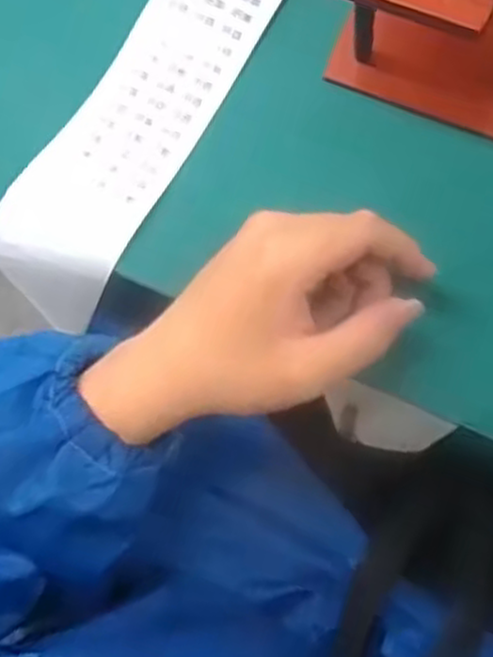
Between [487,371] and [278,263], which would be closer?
[278,263]

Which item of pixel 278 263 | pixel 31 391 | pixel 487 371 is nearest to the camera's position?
pixel 278 263

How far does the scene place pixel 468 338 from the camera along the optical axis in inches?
19.61

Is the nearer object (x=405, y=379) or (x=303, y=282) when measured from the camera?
(x=303, y=282)

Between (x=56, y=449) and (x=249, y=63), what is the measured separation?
0.219m

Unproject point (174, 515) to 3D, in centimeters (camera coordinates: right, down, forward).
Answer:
(-4.0, 10.6, 45.5)

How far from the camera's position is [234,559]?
456 millimetres

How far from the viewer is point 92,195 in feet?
1.283

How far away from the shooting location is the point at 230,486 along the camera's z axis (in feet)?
1.550

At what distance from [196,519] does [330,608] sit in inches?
3.70

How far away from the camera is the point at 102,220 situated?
1.283ft

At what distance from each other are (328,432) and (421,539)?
3.44 inches

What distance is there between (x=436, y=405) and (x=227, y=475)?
15.1cm

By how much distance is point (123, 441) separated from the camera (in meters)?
0.341

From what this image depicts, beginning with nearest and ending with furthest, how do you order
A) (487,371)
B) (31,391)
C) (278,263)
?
(278,263) → (31,391) → (487,371)

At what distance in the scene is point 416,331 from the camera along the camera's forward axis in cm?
50.4

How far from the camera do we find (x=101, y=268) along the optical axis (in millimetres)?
396

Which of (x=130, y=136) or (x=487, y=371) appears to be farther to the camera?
(x=487, y=371)

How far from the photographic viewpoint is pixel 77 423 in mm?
335

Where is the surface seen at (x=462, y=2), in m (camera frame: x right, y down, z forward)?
(0.089, -0.134, 0.289)

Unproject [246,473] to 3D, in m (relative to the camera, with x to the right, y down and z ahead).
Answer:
(0.002, 0.089, 0.479)

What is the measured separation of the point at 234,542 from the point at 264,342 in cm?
19.1

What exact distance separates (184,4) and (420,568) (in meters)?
0.361
